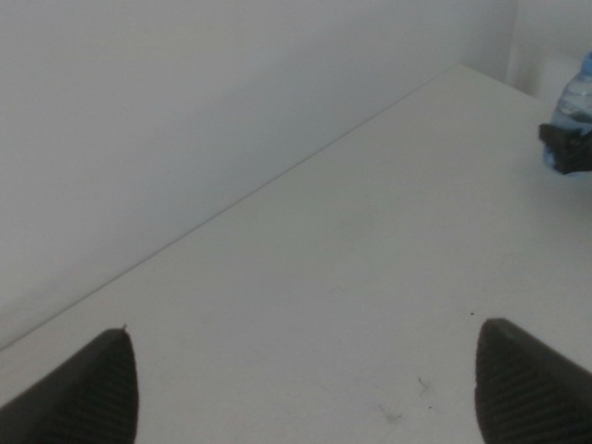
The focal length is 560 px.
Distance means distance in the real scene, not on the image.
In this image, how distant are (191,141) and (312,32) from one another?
20.9cm

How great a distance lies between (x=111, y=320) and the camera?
0.696 metres

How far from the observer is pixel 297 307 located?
2.200 feet

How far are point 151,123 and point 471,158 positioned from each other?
0.440 metres

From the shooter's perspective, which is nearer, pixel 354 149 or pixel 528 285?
pixel 528 285

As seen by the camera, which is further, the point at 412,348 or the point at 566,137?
the point at 566,137

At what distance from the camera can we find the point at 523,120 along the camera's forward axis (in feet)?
2.716

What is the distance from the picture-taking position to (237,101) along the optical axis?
27.51 inches

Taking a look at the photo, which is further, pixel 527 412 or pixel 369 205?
pixel 369 205

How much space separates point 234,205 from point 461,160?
0.327 metres

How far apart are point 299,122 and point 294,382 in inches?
14.35

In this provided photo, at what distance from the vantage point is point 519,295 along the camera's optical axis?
629mm

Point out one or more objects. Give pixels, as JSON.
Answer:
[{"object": "water bottle", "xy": [583, 95]}]

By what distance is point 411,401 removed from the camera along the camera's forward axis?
57.0cm

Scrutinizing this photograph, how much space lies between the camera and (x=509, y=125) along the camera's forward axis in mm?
825

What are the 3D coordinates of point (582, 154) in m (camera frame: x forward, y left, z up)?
(0.676, -0.342, 0.080)

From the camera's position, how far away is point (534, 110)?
0.839m

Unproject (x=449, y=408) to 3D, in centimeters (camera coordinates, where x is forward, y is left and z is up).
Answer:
(55.8, -15.2, -18.5)
